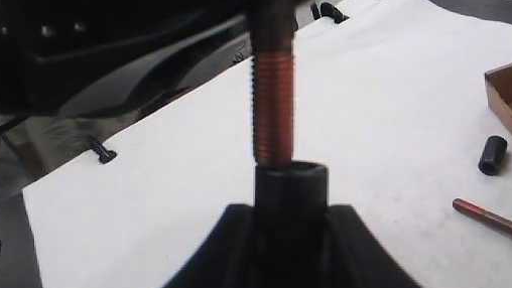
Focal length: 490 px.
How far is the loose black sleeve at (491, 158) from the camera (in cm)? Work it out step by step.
Physical span ≈ 3.7 cm
Edges: (487, 174), (499, 136)
Span in pixels = √((499 − 487)² + (174 − 136)²) = 40 px
Depth = focal length × physical span ÷ span in pixels = 490 × 3.7 ÷ 40 = 45.3 cm
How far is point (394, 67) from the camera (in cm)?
62.3
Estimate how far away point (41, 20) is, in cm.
12.2
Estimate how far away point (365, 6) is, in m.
0.787
